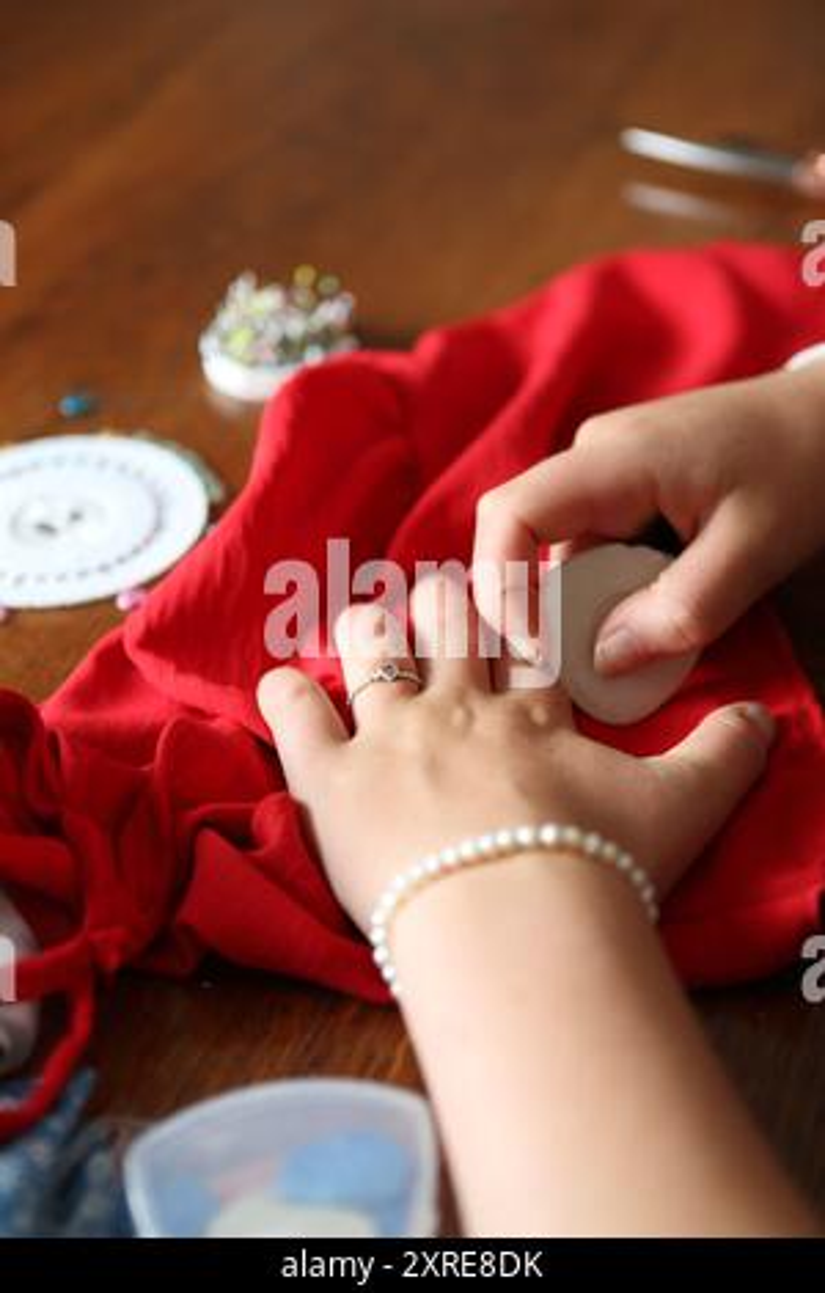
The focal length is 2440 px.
Question: How big is the pin cushion located at 276,331 along its longest side in mm?
Answer: 53 millimeters

Question: Which is the far one, the plastic container located at 290,1159 or the white chalk piece located at 587,620?
Answer: the white chalk piece

Question: Depth comparison between the pin cushion located at 276,331 and the pearl bracelet located at 493,854: which is farther?
Answer: the pin cushion

Question: The white chalk piece located at 587,620: how wide in mm?
Answer: 48 millimeters

Question: distance from the pin cushion located at 276,331 to the plastic container located at 290,1159 in mm?
Answer: 342 millimeters

